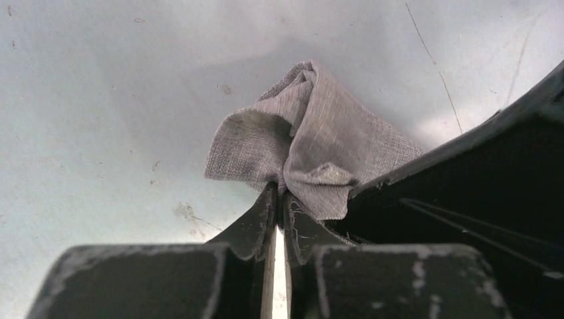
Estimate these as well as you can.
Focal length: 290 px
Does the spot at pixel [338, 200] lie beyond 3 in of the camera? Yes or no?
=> yes
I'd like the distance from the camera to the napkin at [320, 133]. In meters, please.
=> about 0.127 m
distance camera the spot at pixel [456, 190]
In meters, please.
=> about 0.087 m
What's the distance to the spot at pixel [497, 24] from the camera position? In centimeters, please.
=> about 16.7 cm
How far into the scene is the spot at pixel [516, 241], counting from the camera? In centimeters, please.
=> about 7.8 cm
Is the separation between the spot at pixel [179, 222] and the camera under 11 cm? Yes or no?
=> no
